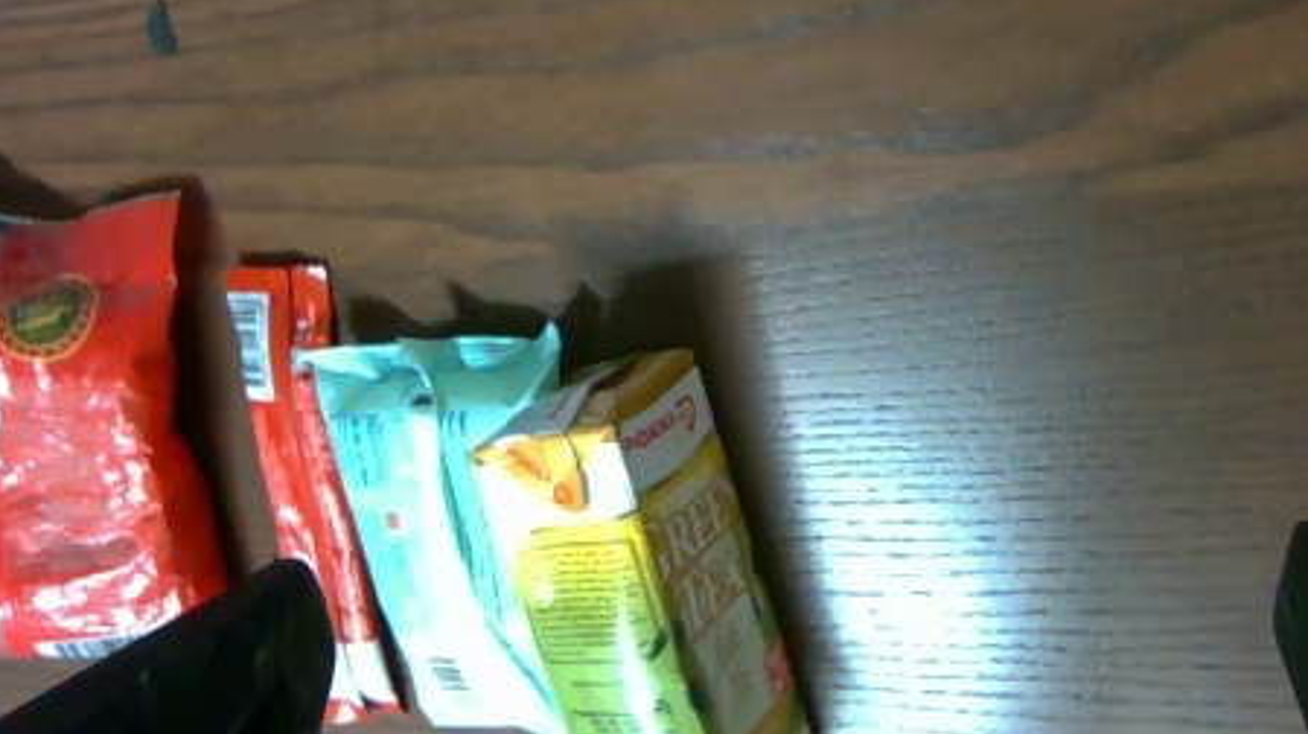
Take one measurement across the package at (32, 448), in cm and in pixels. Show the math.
Real size ≈ 13.8 cm
Endpoints: (3, 218), (60, 657)
Size in the image = √((60 - 3)² + (657 - 218)²) = 443 px
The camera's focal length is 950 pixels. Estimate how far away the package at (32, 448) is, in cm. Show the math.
Depth = focal length · real size / size in the image = 950 · 13.8 / 443 = 29.6 cm
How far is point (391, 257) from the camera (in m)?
0.273
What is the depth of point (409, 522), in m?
0.256
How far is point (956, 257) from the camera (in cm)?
23.1
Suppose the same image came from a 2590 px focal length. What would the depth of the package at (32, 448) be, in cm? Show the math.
Depth = focal length · real size / size in the image = 2590 · 13.8 / 443 = 80.7 cm
